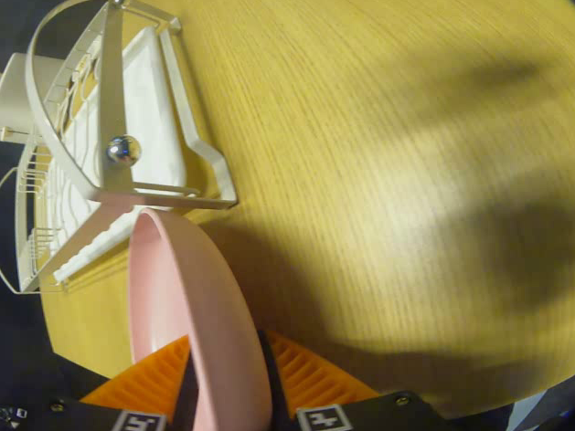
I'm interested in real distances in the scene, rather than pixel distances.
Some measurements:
The point at (292, 421) and the point at (88, 410) are 0.06 m apart.
Measured in 3D, the distance from the point at (211, 257) to the point at (283, 204) is 0.06 m.
The camera is separated from the point at (81, 110) by 0.33 m.
Between the point at (275, 263) and the point at (292, 421), the one that lies farther from the camera is the point at (275, 263).
The estimated distance from the point at (81, 110) to the point at (275, 263) is 0.39 m.
Weighing the point at (283, 204) against the point at (211, 257) for camera distance, the nearer is the point at (211, 257).
